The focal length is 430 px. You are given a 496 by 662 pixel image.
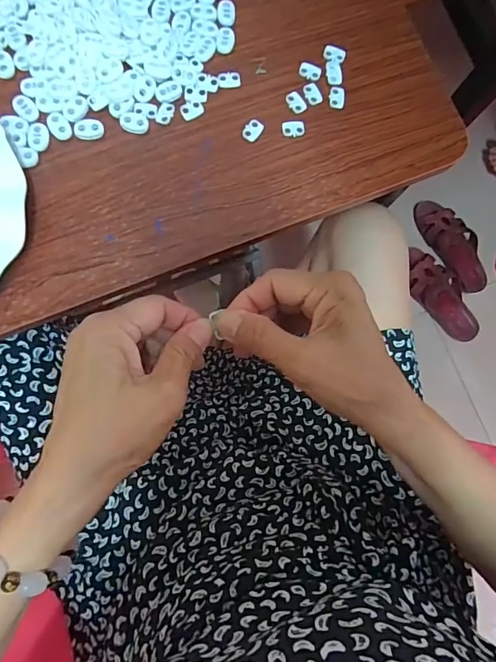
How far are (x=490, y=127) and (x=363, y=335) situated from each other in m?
1.033

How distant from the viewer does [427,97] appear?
0.386m

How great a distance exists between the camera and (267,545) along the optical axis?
341 millimetres

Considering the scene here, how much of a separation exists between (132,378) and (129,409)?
0.019 m

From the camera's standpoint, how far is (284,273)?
260mm

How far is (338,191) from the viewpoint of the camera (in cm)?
36.8

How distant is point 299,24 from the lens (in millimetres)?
385

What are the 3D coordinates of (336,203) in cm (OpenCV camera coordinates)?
(7.5, -10.7, 36.6)

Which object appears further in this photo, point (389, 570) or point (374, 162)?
point (374, 162)

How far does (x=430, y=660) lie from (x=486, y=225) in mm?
1030

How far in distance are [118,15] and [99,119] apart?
0.088 m

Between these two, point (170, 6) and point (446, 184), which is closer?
point (170, 6)

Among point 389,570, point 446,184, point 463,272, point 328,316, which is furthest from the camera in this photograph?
point 446,184

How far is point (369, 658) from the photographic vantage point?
7.44 inches

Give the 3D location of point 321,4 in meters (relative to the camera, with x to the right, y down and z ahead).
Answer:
(0.066, -0.292, 0.389)

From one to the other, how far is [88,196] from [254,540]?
309 millimetres

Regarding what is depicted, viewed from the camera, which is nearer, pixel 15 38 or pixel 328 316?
pixel 328 316

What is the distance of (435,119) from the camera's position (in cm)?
38.3

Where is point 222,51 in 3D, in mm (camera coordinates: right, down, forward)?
(-22, -238, 371)

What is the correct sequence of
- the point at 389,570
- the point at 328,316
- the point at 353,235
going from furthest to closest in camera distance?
the point at 353,235, the point at 389,570, the point at 328,316

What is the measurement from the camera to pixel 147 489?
413mm

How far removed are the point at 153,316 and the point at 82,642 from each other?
0.361 m

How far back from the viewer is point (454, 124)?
0.384 metres
